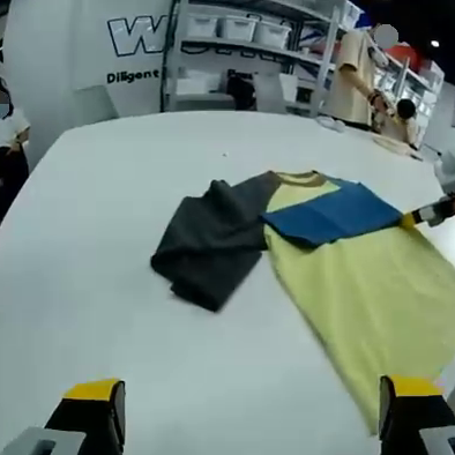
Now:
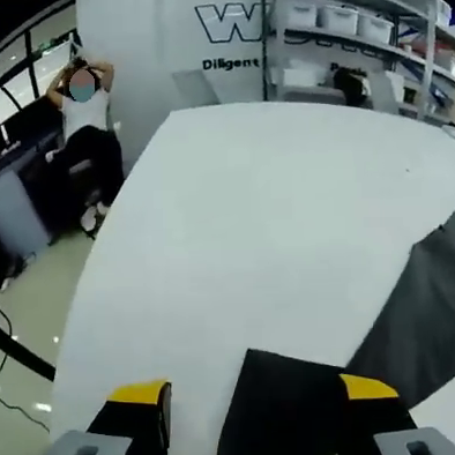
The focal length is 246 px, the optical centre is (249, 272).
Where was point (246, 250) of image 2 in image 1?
[74, 221]
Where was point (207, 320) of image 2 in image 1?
[45, 257]
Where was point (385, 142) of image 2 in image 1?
[225, 136]
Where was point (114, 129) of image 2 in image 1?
[23, 148]
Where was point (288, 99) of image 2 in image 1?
[180, 108]
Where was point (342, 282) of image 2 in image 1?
[121, 228]
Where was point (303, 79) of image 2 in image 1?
[195, 87]
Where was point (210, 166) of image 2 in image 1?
[73, 175]
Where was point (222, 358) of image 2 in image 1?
[47, 273]
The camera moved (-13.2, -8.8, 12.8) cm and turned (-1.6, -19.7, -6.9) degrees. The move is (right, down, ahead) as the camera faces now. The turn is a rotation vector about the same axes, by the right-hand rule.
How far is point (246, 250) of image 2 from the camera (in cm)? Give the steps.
Same point in image 1: (74, 221)
Lens distortion: too large to triangulate
Depth by eye ≈ 22.5 cm
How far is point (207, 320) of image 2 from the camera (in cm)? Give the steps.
Same point in image 1: (45, 257)
Lens distortion: too large to triangulate
Depth by eye ≈ 17.8 cm
